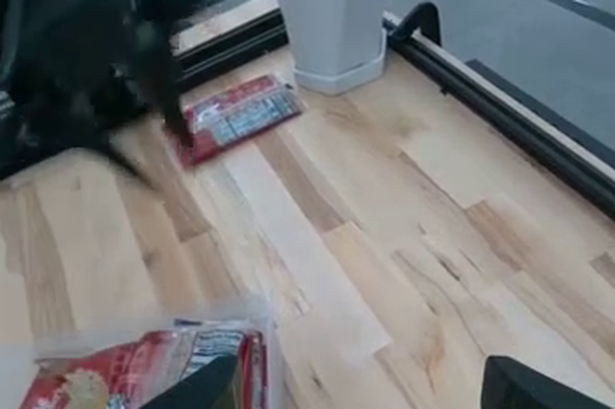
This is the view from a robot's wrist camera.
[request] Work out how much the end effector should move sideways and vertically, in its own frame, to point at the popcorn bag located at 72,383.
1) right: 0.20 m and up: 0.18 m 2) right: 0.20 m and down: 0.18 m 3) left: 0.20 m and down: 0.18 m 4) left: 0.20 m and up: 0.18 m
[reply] 3) left: 0.20 m and down: 0.18 m
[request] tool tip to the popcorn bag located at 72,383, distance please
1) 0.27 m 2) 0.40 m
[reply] 2) 0.40 m
